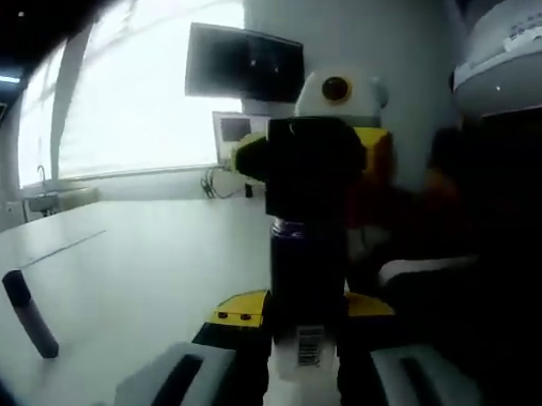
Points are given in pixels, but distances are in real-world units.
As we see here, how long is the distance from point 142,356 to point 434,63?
5.529 feet

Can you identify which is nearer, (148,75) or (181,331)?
(181,331)

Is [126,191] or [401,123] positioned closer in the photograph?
[401,123]

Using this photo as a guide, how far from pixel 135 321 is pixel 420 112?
4.708 feet

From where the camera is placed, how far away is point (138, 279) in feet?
0.90

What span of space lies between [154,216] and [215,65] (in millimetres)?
672

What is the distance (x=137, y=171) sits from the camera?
54.25 inches

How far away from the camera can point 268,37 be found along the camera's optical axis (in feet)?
2.98

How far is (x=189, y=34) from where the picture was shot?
742 millimetres

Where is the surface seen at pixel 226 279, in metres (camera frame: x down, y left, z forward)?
(0.100, 0.061, 0.283)

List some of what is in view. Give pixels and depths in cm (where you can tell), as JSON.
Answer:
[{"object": "dark slim tube", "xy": [31, 315]}, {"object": "white table", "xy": [150, 268], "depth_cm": 30.8}, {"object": "cosmetic bottle", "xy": [306, 290], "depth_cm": 8.9}, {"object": "black cap", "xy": [303, 168], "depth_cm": 8.3}]

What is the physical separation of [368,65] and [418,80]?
0.33m

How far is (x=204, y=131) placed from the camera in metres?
1.28

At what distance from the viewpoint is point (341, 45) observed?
3.338 feet

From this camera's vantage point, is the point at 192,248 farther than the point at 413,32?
No

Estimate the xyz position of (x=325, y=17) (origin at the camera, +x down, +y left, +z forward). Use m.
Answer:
(-1.120, -0.296, 0.995)

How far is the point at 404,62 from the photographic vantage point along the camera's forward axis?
3.159ft

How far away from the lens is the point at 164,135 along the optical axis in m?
1.33
